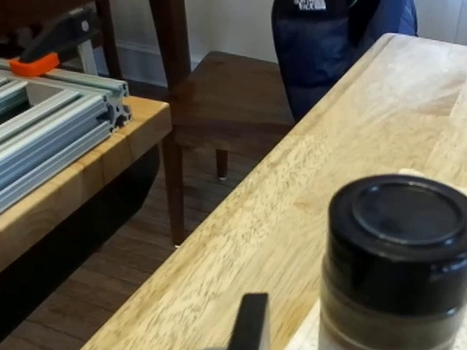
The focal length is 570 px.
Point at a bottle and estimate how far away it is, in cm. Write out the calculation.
Location: (404, 224)
Edges: (320, 288), (460, 323)
Span in pixels = sqrt((460 - 320)^2 + (323 - 288)^2) = 144 px
Actual span: about 4.0 cm
Distance = focal length * actual span / span in pixels = 570 * 4.0 / 144 = 15.8 cm
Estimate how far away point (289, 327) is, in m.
0.260
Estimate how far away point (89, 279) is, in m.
1.533
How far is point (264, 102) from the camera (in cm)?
146.7
